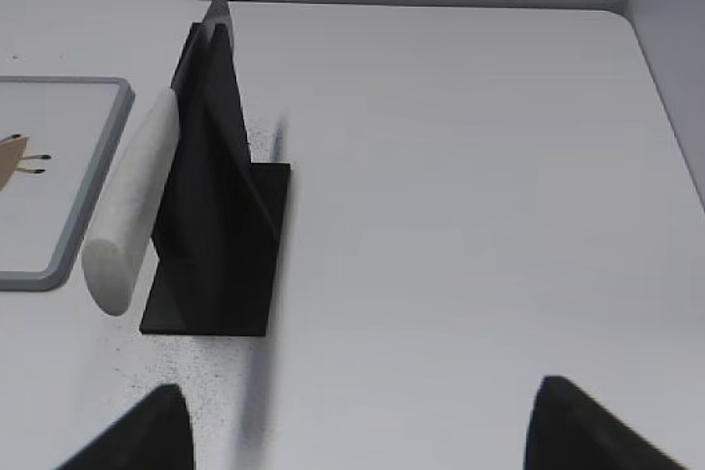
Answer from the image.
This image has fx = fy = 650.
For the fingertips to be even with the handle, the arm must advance 0.163 m.
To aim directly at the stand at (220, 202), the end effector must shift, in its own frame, down.
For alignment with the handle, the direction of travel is left.
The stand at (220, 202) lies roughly 0.312 m from the fingertips.
